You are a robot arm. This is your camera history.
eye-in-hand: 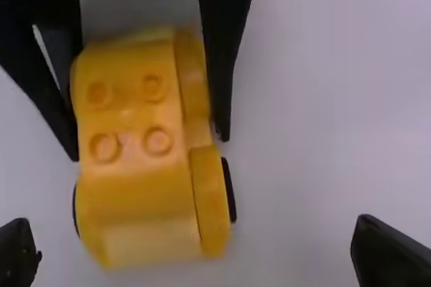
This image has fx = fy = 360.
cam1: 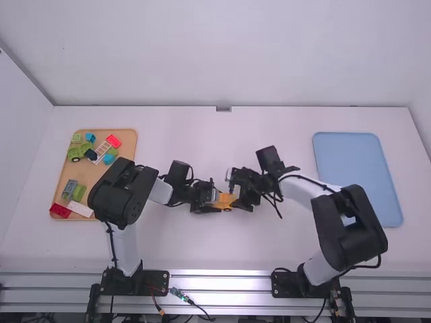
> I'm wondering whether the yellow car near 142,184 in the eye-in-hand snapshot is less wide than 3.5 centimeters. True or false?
false
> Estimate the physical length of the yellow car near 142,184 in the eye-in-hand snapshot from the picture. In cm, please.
8.2 centimeters
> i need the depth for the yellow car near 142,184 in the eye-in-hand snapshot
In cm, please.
11.0 centimeters
